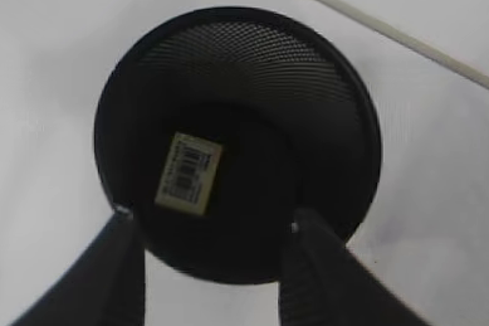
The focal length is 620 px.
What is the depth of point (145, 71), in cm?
19.5
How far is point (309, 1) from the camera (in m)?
0.303
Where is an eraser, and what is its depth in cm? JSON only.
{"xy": [190, 170], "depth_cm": 26.4}
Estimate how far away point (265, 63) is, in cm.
21.9
